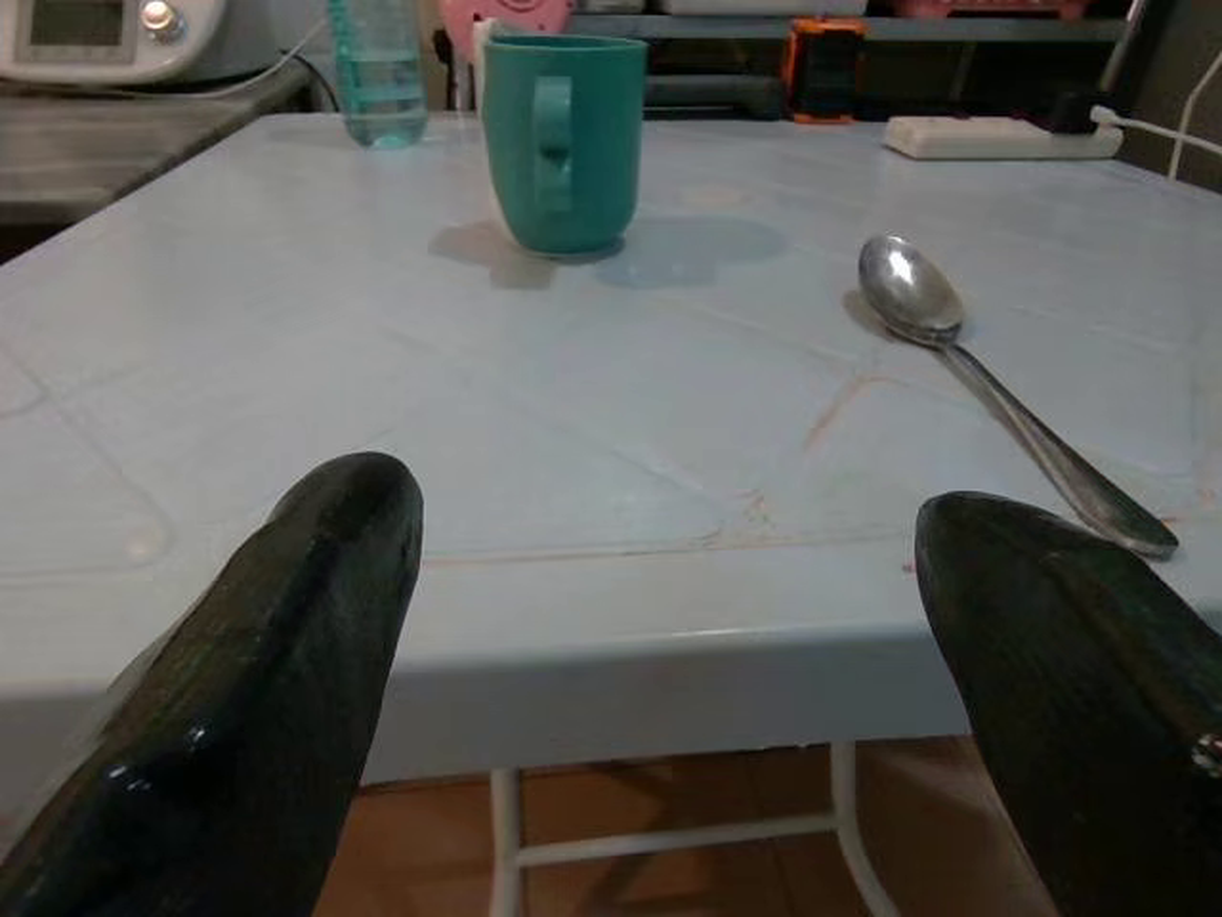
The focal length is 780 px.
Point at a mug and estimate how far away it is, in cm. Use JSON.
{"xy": [558, 138], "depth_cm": 32.7}
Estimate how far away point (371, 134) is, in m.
0.611
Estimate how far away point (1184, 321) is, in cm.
33.7
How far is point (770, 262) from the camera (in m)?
0.391
